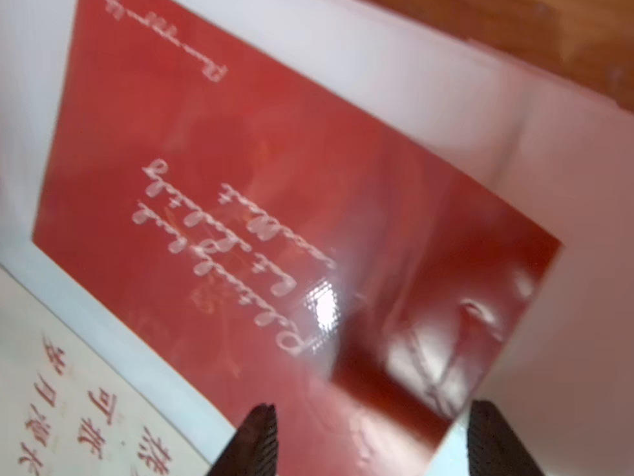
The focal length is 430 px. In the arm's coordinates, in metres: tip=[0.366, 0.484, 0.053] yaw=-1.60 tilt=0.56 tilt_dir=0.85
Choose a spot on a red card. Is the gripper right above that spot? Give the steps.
Red card: pixel (320, 272)
Where the gripper would land: (400, 397)
Error right in the picture ≈ -0.022 m
Error up in the picture ≈ 0.026 m
Picture right, in the arm's axes = (cos(yaw), sin(yaw)) = (cos(-1.60), sin(-1.60)) = (-0.029, -1.000)
Picture up, in the arm's axes = (-sin(yaw), cos(yaw)) = (1.000, -0.029)
Move = error right * picture right + error up * picture up = -0.022 * (-0.029, -1.000) + 0.026 * (1.000, -0.029) = (0.027, 0.021) m
Goal = tip + move = (0.366, 0.484) + (0.027, 0.021) = (0.393, 0.505) m
Distance to move = sqrt(0.027^2 + 0.021^2) = 0.034 m
Lined up (within 0.02 m)? 0.034 >= 0.02, so no
